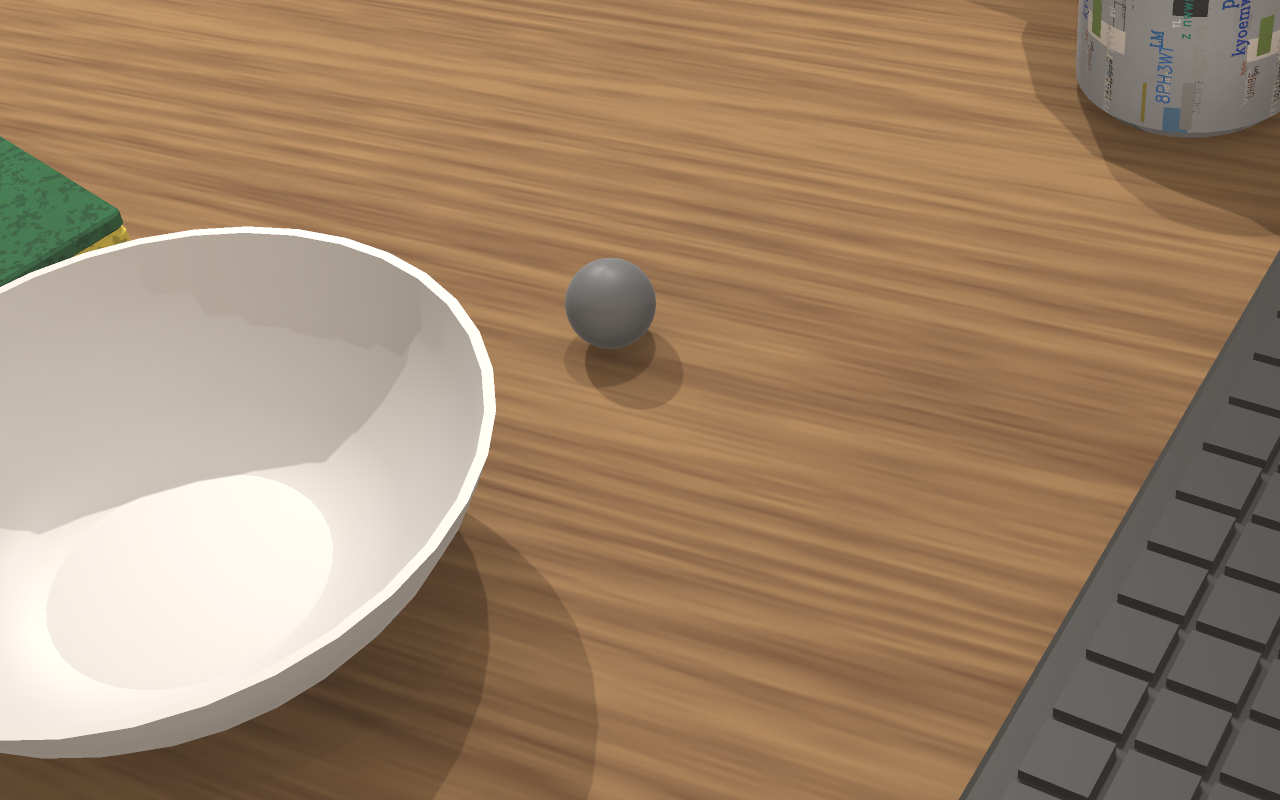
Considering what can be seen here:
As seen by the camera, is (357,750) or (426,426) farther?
(426,426)

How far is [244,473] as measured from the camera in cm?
52.3

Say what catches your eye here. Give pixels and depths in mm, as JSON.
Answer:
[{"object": "bowl", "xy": [219, 476], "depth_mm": 523}]

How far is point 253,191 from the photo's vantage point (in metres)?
0.635

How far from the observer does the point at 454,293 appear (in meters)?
0.580

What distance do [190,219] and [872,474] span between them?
263mm

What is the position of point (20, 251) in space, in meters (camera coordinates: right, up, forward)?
(-0.189, 0.045, 0.565)

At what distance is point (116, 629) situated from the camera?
0.484 metres

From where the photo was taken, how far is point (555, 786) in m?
0.435

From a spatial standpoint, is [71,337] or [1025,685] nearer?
[1025,685]

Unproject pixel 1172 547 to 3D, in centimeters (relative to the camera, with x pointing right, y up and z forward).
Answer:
(12.8, -3.5, 44.4)

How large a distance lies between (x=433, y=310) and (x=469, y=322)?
0.056 ft

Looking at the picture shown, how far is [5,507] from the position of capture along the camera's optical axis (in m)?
0.511

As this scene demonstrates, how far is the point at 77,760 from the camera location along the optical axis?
0.458 meters

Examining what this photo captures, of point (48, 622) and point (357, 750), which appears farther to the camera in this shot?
point (48, 622)

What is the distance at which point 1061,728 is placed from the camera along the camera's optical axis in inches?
16.11

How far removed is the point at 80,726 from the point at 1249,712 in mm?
255

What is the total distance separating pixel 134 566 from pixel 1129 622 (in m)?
0.260
